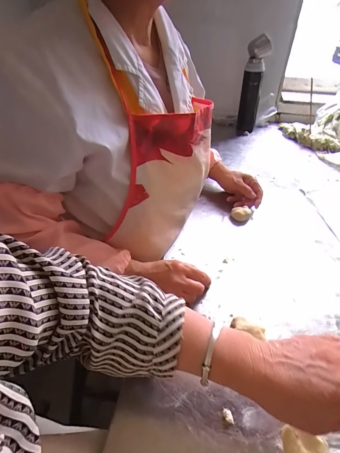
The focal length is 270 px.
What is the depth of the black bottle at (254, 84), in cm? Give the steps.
Endpoints: (261, 34), (245, 134)
Actual span ≈ 32.9 cm
Span in pixels = sqrt((261 - 245)^2 + (134 - 34)^2) = 101 px
Depth = focal length * actual span / span in pixels = 270 * 32.9 / 101 = 88.0 cm
